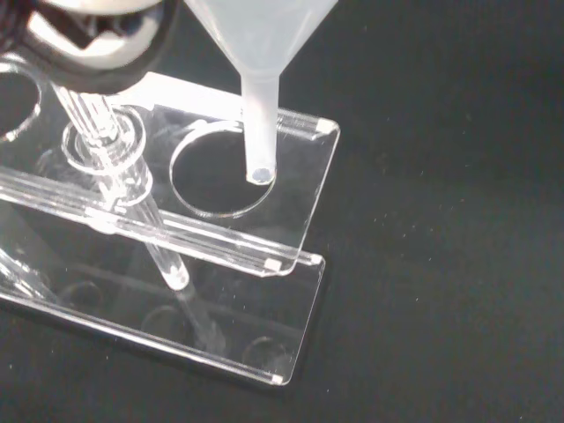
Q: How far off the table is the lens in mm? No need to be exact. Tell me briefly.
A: It's 372 mm up.
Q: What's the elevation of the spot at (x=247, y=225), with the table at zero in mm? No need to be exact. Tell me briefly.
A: Its height is 177 mm.
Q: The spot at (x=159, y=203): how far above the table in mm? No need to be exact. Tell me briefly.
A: It's 176 mm up.
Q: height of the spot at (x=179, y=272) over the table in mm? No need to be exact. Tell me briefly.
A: It's 25 mm up.
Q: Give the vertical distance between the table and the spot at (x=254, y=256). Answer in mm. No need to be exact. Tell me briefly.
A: Its height is 175 mm.
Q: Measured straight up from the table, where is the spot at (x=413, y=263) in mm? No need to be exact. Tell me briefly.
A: Its height is 0 mm.
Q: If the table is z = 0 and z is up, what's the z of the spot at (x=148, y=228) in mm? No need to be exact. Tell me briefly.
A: It's 175 mm up.
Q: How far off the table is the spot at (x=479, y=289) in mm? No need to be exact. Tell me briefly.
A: Its height is 0 mm.
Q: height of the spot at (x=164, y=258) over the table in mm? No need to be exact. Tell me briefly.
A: Its height is 51 mm.
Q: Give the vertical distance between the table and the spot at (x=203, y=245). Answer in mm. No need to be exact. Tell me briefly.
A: Its height is 174 mm.
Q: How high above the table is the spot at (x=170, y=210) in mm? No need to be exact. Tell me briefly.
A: Its height is 176 mm.
